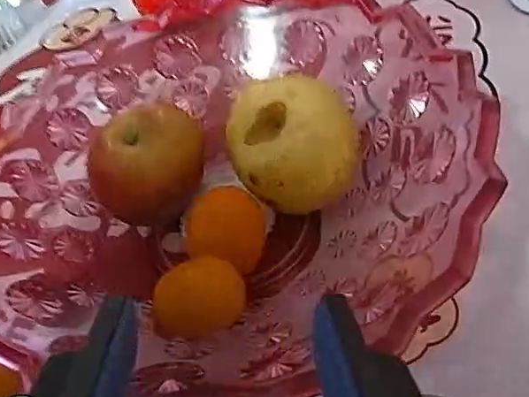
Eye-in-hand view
Given a maximum jaw aperture of 4 centimeters, is the yellow apple at x=293, y=147 too wide to be grasped between the jaws? (yes/no)
Answer: yes
Which is it in the photo: is the yellow apple at x=293, y=147 to the left or to the right of the red apple at x=147, y=160?
Answer: right
